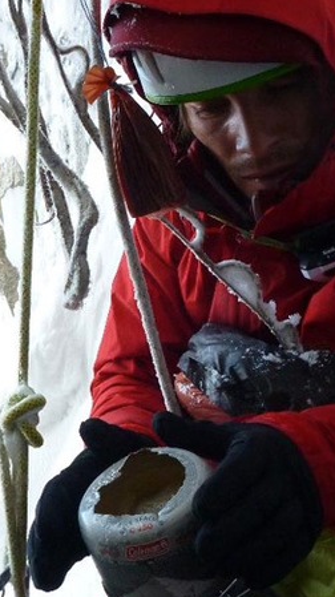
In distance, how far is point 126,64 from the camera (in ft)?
2.85

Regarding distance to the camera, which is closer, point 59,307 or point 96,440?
point 96,440

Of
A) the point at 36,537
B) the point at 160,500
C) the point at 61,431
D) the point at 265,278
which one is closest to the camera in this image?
the point at 160,500

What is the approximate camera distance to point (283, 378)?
793 millimetres

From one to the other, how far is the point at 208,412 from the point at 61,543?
0.23 meters

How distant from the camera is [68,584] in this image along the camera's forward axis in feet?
5.43

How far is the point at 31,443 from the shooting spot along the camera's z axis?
0.68m

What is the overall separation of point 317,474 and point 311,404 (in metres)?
0.14

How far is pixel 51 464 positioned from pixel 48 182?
115 centimetres

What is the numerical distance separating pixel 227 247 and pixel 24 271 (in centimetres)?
31

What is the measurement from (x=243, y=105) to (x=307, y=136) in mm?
75

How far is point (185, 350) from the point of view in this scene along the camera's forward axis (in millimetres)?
1004

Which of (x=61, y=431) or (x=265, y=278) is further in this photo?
(x=61, y=431)

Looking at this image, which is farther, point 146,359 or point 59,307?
point 59,307

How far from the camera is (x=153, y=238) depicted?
103 cm

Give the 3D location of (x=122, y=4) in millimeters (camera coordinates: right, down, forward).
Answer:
(-46, -297, 781)

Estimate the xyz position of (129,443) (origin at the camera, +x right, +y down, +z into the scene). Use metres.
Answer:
(-0.04, 0.15, 0.77)

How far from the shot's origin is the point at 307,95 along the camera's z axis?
2.54 ft

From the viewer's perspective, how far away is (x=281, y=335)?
84cm

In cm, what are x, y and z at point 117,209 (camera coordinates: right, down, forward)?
(-5, -9, 75)

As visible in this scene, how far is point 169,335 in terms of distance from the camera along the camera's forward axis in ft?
3.28

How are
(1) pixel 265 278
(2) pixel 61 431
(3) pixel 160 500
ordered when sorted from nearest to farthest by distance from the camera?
1. (3) pixel 160 500
2. (1) pixel 265 278
3. (2) pixel 61 431

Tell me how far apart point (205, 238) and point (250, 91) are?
0.70ft
